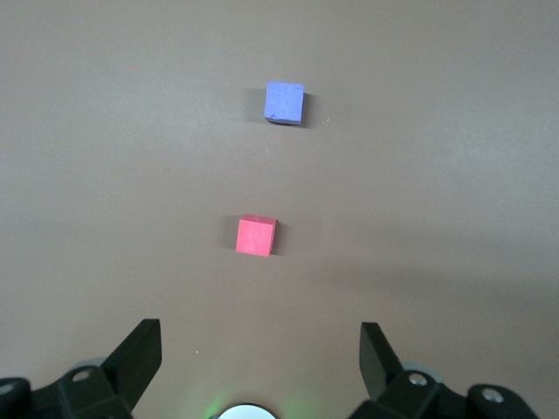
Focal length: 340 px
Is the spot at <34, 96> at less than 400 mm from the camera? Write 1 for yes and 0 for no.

0

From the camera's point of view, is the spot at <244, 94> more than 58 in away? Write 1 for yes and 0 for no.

0

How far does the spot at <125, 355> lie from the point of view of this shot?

Roughly 11.7 cm from the viewpoint.

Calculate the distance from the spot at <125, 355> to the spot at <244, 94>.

Looks like 56.9 cm.

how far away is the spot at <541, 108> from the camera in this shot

The camera is 59.2 cm from the spot at <541, 108>.

